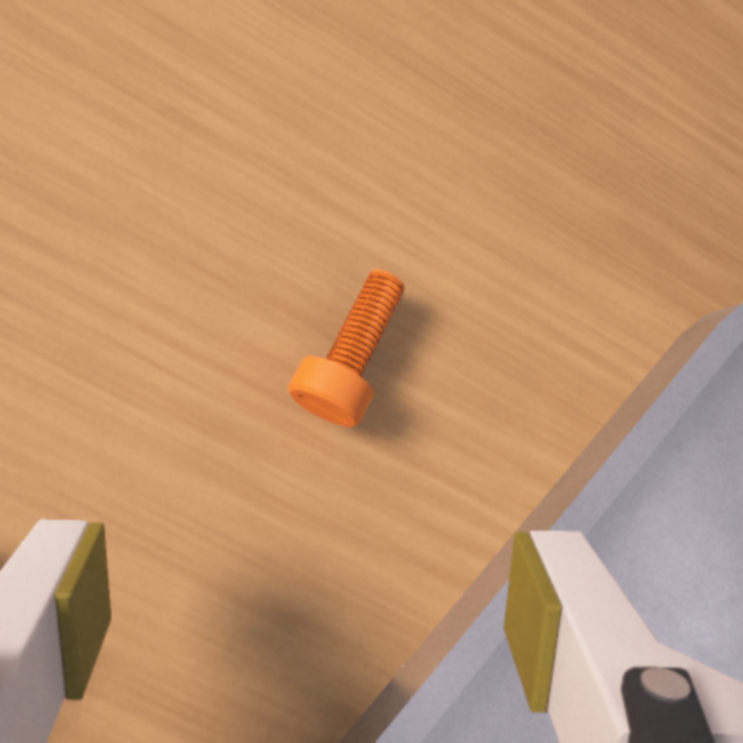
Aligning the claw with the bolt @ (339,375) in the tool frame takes 0.005m right and 0.016m up.
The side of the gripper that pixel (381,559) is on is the right.
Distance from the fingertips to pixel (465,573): 0.058m.
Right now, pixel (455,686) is 0.048m from the gripper tips.
